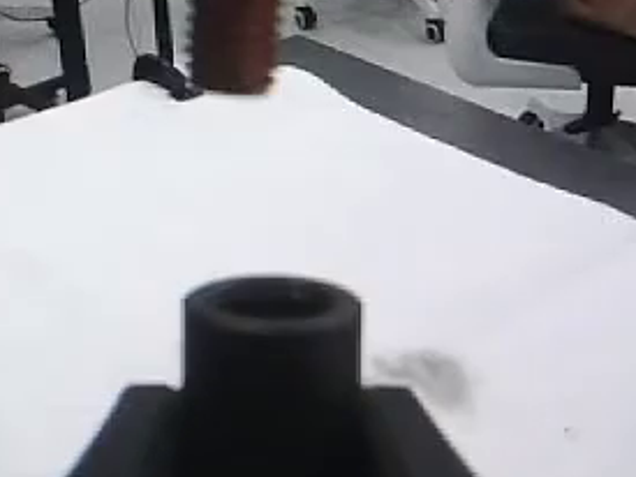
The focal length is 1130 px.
Measured from the camera, the black sleeve near column 269, row 341 is 0.106 meters away.
As the crow flies, the black sleeve near column 269, row 341 to the spot at pixel column 415, row 98 is 0.765 meters.
The real-world distance between the spot at pixel column 410, row 371 and the spot at pixel column 169, row 292 is approximately 0.146 meters.
Going straight from the spot at pixel column 375, row 367 to the spot at pixel column 523, row 49 covers 1.228 meters.
